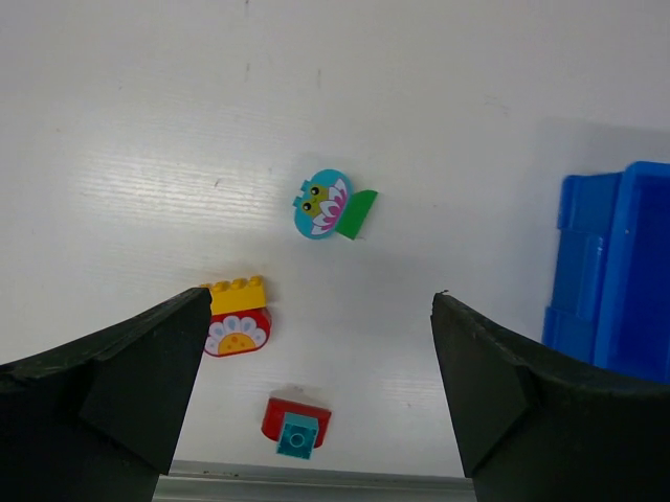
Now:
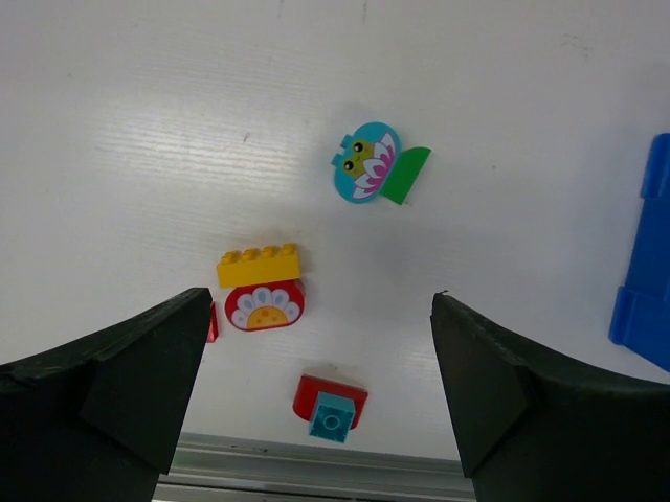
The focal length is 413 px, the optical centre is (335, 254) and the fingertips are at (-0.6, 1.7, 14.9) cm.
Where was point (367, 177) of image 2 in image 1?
[323, 216]
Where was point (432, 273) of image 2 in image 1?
[386, 299]
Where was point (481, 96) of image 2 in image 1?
[419, 146]
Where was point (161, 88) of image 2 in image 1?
[141, 141]
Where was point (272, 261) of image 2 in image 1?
[241, 292]
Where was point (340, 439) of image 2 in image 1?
[306, 456]
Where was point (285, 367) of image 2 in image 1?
[253, 390]
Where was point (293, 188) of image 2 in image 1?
[259, 227]
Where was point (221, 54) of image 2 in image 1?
[195, 112]
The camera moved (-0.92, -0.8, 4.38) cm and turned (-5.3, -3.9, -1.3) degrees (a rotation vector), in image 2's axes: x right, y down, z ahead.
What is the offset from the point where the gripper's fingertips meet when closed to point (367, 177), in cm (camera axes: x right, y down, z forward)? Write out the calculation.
In image 1: (323, 216)
Lens distortion: small
Corrected for the turn = (323, 216) rotated by (5.3, 3.9, 1.3) degrees = (352, 177)
Shift in x = 352 - 367 = -15 px
Pixels from centre = 352 - 335 = 17 px
Depth = (focal length * move right - pixels from centre * move ahead) / shift = (413 * (-0.92) - 17 * 4.38) / (-15) = (-379.96 - 74.46) / (-15) = -454.42 / (-15) = 30.3 cm
Right of the camera = (x - centre x) * depth / focal length = (367 - 335) * 30.3 / 413 = 2.3 cm
Down from the camera = (y - centre y) * depth / focal length = (177 - 254) * 30.3 / 413 = -5.6 cm
Offset = (right, down, depth) - fingertips = (2.3, -5.6, 30.3) - (-0.6, 1.7, 14.9) = (2.9, -7.3, 15.4) cm
Would closing now pinch that exact spot? no
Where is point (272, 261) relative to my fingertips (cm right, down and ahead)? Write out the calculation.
In image 1: (241, 292)
Lens distortion: small
Corrected for the turn = (241, 292) rotated by (5.3, 3.9, 1.3) degrees = (270, 252)
Shift in y = 252 - 261 = -9 px, too small to triangulate
Depth by eye: about 32.0 cm
Right of the camera = (x - centre x) * depth / focal length = (272 - 335) * 32.0 / 413 = -4.9 cm
Down from the camera = (y - centre y) * depth / focal length = (261 - 254) * 32.0 / 413 = 0.5 cm
Offset = (right, down, depth) - fingertips = (-4.9, 0.5, 32.0) - (-0.6, 1.7, 14.9) = (-4.3, -1.2, 17.1) cm
Would closing now pinch that exact spot? no
